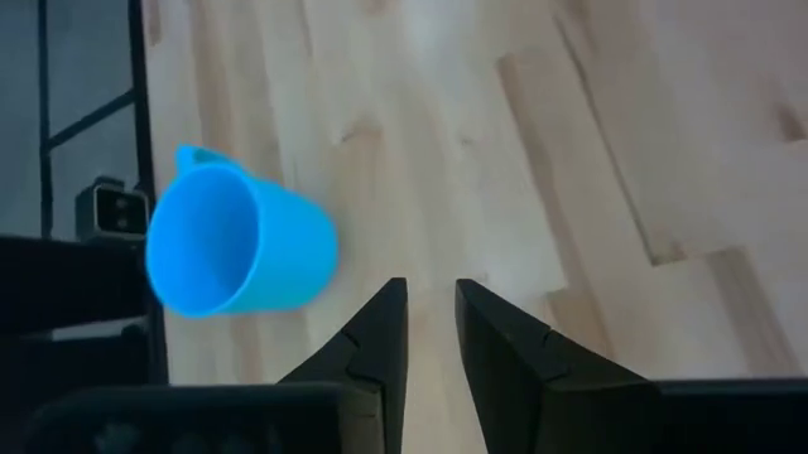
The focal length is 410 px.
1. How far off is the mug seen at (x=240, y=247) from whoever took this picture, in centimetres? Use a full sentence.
The depth of the mug seen at (x=240, y=247) is 29.2 centimetres.
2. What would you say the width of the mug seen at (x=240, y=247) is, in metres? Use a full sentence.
Side to side, the width of the mug seen at (x=240, y=247) is about 0.077 metres.
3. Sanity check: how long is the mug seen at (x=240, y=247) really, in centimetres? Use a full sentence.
A ruler laid along the mug seen at (x=240, y=247) would read about 11.3 centimetres.
